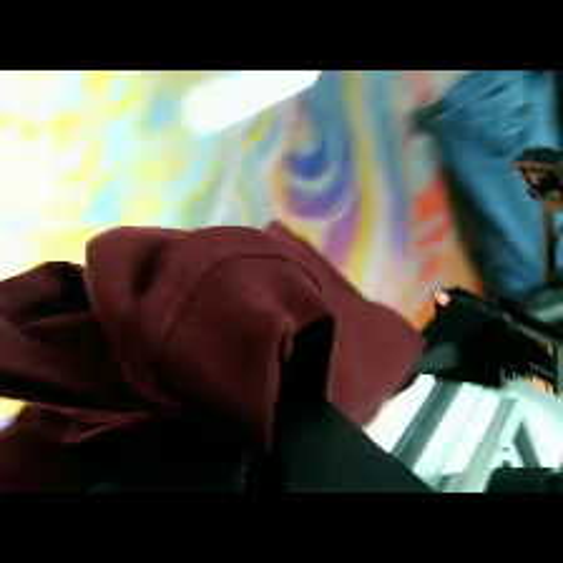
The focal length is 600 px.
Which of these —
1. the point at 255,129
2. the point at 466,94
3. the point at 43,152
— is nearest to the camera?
the point at 43,152

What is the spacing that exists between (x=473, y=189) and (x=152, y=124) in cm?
51.4

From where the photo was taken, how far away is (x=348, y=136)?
0.698m

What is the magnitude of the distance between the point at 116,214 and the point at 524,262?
24.52 inches

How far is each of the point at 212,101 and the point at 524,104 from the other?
1.619 ft

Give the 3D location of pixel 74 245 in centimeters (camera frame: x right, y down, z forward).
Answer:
(-13.4, -3.3, 43.1)

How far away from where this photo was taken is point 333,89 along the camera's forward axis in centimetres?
69.3

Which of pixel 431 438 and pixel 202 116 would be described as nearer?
pixel 202 116

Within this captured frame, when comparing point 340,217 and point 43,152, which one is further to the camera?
point 340,217

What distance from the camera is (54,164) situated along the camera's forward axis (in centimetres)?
43.2

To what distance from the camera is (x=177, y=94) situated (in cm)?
52.0

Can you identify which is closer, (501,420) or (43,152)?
(43,152)

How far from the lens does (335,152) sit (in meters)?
0.675

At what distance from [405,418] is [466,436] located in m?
0.117

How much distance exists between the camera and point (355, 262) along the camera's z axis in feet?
2.184

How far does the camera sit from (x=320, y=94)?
674 mm

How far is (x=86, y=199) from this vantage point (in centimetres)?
44.5

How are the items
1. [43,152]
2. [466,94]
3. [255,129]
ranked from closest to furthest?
[43,152] < [255,129] < [466,94]

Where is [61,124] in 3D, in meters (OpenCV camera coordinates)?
(-0.146, -0.122, 0.440)

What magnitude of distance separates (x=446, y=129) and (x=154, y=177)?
497 millimetres

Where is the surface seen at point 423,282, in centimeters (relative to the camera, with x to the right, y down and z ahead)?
(20.2, -1.1, 75.6)

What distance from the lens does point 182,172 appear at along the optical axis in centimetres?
51.3

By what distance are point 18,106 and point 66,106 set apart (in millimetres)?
37
